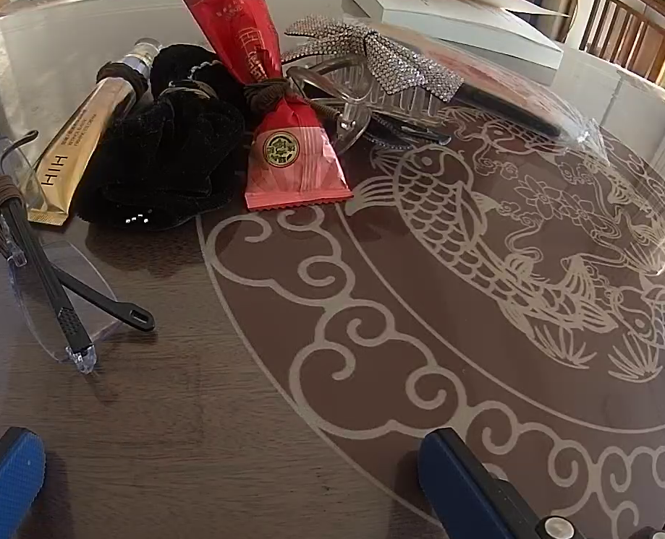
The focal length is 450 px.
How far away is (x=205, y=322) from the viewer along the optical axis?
0.134 meters

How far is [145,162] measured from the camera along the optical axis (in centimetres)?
14.1

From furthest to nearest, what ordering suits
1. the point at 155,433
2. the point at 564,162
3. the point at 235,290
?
1. the point at 564,162
2. the point at 235,290
3. the point at 155,433

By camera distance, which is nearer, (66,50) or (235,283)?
(235,283)

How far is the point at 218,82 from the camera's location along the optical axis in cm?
17.7

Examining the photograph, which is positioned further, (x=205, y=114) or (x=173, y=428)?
(x=205, y=114)

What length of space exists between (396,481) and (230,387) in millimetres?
55

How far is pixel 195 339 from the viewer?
12.9cm

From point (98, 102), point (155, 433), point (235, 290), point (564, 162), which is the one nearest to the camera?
point (155, 433)

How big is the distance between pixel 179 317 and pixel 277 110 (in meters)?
0.091

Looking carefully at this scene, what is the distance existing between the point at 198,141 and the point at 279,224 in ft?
0.142

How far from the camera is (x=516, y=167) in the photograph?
23.4cm

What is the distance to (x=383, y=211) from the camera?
184mm

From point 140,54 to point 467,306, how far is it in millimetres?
208

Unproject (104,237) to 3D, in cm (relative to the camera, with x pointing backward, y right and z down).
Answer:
(-14.9, -8.3, -1.3)

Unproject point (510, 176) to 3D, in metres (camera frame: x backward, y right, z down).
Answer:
(-0.226, 0.098, -0.050)

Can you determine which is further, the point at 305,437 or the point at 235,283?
the point at 235,283

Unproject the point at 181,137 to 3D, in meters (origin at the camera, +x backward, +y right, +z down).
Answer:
(-0.149, -0.052, -0.049)

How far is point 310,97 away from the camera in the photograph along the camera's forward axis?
179 millimetres

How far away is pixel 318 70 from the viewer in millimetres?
182

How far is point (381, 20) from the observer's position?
0.350 m

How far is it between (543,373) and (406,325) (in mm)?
56

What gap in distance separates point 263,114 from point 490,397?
0.443 feet
